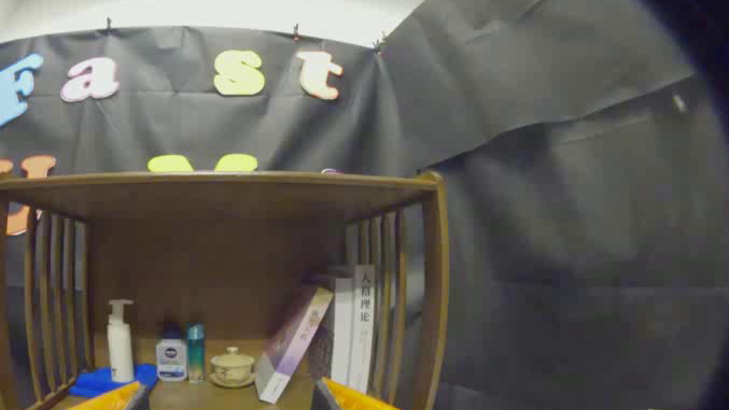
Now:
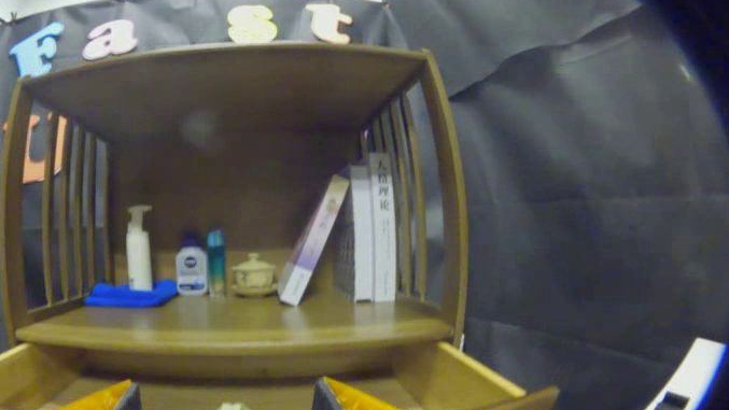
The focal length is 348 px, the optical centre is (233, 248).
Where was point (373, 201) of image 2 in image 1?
[353, 313]
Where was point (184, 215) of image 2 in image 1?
[164, 303]
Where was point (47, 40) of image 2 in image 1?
[25, 74]
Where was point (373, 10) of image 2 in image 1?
[364, 58]
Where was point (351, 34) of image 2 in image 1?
[340, 88]
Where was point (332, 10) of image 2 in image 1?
[323, 59]
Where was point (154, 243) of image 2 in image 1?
[135, 332]
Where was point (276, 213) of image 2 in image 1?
[255, 301]
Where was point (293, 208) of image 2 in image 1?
[272, 298]
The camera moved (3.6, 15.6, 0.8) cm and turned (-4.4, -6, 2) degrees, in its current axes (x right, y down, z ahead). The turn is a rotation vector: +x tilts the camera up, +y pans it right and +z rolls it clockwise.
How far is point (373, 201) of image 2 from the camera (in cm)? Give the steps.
Same point in image 1: (353, 313)
Lens distortion: too large to triangulate
Depth by eye ≈ 51.1 cm
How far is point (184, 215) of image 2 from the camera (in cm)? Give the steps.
Same point in image 1: (164, 303)
Lens distortion: too large to triangulate
Depth by eye ≈ 70.2 cm
